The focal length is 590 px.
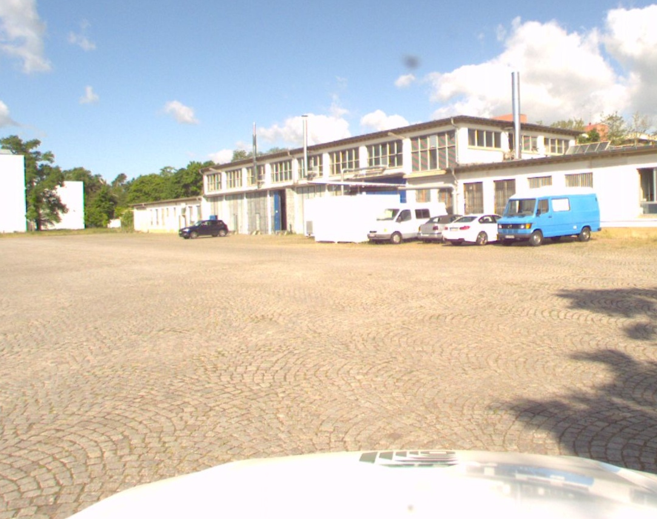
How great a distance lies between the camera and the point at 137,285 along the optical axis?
47.0 feet

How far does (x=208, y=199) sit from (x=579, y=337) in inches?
2524

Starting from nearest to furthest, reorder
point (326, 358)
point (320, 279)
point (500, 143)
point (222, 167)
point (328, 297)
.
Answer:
1. point (326, 358)
2. point (328, 297)
3. point (320, 279)
4. point (500, 143)
5. point (222, 167)

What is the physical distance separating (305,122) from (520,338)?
4320 centimetres

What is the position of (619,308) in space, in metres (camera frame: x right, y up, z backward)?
(4.72, -0.80, -9.07)

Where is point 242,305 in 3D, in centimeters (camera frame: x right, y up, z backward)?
(-143, -77, -1054)

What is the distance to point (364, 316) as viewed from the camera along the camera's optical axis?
30.3 feet

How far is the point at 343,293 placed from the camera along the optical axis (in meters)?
11.4

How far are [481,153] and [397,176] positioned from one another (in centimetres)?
682

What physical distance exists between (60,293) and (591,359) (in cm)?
1137

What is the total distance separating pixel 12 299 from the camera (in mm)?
12795

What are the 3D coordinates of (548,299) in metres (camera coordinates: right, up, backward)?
(3.94, -0.70, -10.14)

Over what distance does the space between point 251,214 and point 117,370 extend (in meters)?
54.4

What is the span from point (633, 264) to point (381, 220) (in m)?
16.9

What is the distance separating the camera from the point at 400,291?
11684 millimetres

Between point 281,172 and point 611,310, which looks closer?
point 611,310

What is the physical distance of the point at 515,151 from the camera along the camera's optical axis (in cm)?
3672

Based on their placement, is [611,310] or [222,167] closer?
[611,310]

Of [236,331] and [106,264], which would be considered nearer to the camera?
[236,331]

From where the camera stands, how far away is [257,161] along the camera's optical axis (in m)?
56.4

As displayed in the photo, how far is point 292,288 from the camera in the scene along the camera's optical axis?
40.8 feet

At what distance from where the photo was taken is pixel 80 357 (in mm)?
7035

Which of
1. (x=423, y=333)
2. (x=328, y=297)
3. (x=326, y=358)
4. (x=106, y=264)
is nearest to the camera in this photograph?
(x=326, y=358)
